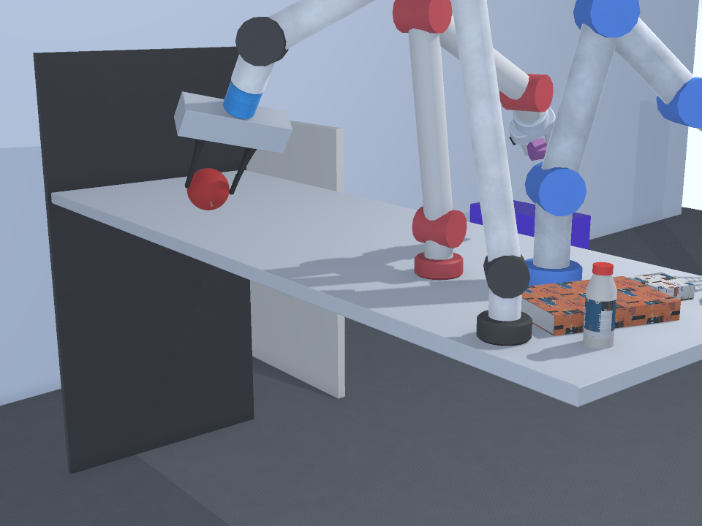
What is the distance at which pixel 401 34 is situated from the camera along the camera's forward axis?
444.9cm

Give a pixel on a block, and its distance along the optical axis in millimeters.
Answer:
[537, 149], 2067 millimeters

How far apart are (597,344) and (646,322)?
158 mm

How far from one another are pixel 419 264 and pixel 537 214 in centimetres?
23.9

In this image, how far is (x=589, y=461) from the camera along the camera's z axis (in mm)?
2997

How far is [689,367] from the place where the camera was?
3.770 m

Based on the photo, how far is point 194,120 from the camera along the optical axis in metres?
1.359

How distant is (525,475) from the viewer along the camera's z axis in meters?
2.905

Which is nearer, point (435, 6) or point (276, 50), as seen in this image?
point (276, 50)

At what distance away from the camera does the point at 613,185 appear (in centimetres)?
591.6

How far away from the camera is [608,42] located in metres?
1.679

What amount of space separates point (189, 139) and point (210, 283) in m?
0.462

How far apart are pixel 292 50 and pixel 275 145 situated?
271.2 centimetres

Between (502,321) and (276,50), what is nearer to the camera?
(276,50)

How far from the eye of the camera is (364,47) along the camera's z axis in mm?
4309

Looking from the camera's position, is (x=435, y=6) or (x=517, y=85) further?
(x=517, y=85)

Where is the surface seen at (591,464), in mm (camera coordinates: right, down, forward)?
(733, 614, 2978)

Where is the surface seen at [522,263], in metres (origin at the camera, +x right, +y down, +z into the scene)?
(0.254, 0.001, 1.444)
